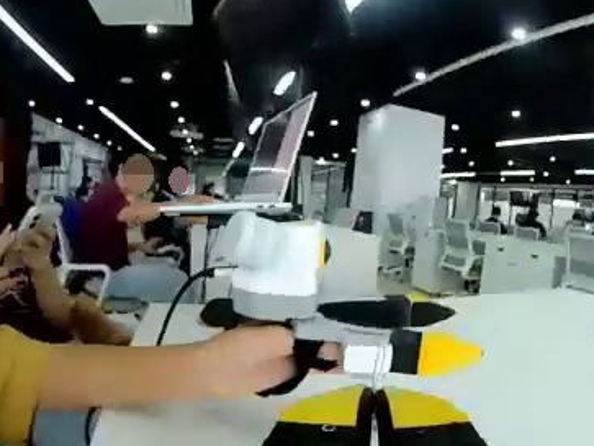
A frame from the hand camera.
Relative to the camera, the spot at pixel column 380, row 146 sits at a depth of 481.4 cm.
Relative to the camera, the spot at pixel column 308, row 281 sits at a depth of 23.9 cm.
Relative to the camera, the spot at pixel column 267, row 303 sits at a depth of 23.9 cm.
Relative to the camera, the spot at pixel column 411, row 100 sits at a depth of 477.4 cm.
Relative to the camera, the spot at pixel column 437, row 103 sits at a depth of 464.2 cm.
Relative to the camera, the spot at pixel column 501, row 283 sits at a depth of 256.7 cm.
